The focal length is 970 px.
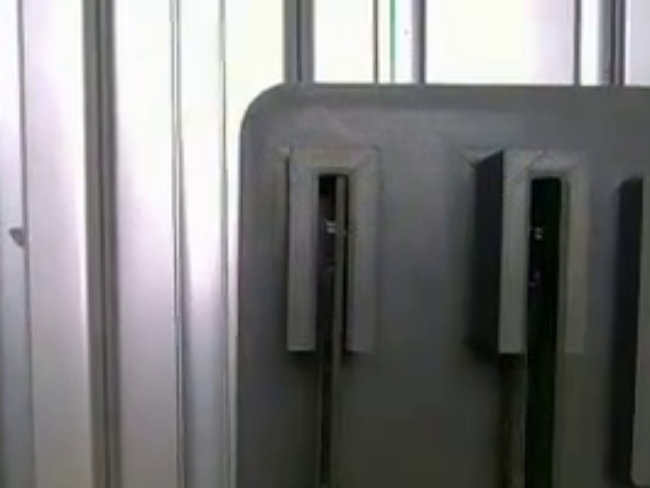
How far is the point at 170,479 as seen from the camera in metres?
0.194

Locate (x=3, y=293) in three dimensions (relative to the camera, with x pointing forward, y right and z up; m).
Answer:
(0.195, -0.066, -0.010)

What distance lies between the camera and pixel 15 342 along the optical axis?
0.195m

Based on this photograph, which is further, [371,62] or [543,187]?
[371,62]

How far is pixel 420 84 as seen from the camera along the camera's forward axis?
0.192 metres

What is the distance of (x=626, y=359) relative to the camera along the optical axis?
18.9cm

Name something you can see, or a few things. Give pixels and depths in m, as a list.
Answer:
- ram [327,410]: 0.185 m
- grey holder [435,484]: 0.188 m

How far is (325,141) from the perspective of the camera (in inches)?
7.46

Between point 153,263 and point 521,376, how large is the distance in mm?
75

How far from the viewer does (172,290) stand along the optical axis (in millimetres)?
195

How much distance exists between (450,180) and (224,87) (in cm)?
4.9

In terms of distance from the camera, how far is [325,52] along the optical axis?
0.198 m

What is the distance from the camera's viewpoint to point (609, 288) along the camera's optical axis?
0.626 feet

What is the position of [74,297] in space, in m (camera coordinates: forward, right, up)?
(0.194, -0.051, -0.011)

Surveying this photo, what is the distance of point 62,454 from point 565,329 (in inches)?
4.03

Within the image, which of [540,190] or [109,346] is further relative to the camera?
[109,346]

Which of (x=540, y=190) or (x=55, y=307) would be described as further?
(x=55, y=307)

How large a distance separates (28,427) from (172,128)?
0.225 feet
